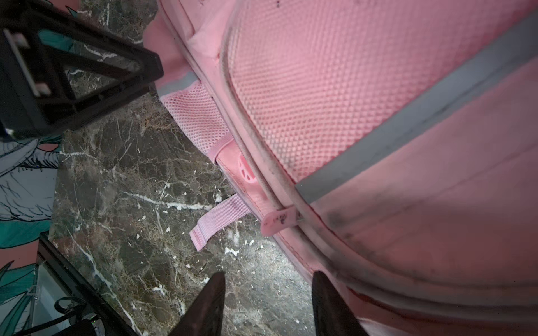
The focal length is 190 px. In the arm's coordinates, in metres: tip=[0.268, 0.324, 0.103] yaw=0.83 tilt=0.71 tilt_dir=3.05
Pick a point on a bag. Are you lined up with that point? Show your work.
Bag: pixel (359, 110)
Spot straight below the gripper: (310, 239)
Offset right in the picture ≈ 0.046 m
Offset up in the picture ≈ 0.070 m
Picture right, in the arm's axes = (cos(yaw), sin(yaw)) = (cos(0.83), sin(0.83)) = (0.675, 0.738)
Picture up, in the arm's axes = (-sin(yaw), cos(yaw)) = (-0.738, 0.675)
Move = offset right * picture right + offset up * picture up = 0.046 * (0.675, 0.738) + 0.070 * (-0.738, 0.675) = (-0.021, 0.081) m
New position = tip + move = (0.268, 0.324) + (-0.021, 0.081) = (0.247, 0.405) m
Distance to move = sqrt((-0.021)^2 + 0.081^2) = 0.084 m
Lined up (within 0.02 m)? 0.084 >= 0.02, so no
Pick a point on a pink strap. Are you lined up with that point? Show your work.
Pink strap: pixel (232, 209)
Spot straight below the gripper: (310, 239)
Offset right in the picture ≈ -0.085 m
Offset up in the picture ≈ 0.023 m
Picture right, in the arm's axes = (cos(yaw), sin(yaw)) = (cos(0.83), sin(0.83)) = (0.675, 0.738)
Picture up, in the arm's axes = (-sin(yaw), cos(yaw)) = (-0.738, 0.675)
Move = offset right * picture right + offset up * picture up = -0.085 * (0.675, 0.738) + 0.023 * (-0.738, 0.675) = (-0.074, -0.047) m
New position = tip + move = (0.268, 0.324) + (-0.074, -0.047) = (0.194, 0.277) m
Distance to move = sqrt((-0.074)^2 + (-0.047)^2) = 0.088 m
Lined up (within 0.02 m)? 0.088 >= 0.02, so no
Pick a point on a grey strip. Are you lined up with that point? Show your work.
Grey strip: pixel (471, 85)
Spot straight below the gripper: (310, 239)
Offset right in the picture ≈ 0.075 m
Offset up in the picture ≈ 0.071 m
Picture right, in the arm's axes = (cos(yaw), sin(yaw)) = (cos(0.83), sin(0.83)) = (0.675, 0.738)
Picture up, in the arm's axes = (-sin(yaw), cos(yaw)) = (-0.738, 0.675)
Move = offset right * picture right + offset up * picture up = 0.075 * (0.675, 0.738) + 0.071 * (-0.738, 0.675) = (-0.002, 0.103) m
New position = tip + move = (0.268, 0.324) + (-0.002, 0.103) = (0.266, 0.427) m
Distance to move = sqrt((-0.002)^2 + 0.103^2) = 0.103 m
Lined up (within 0.02 m)? 0.103 >= 0.02, so no
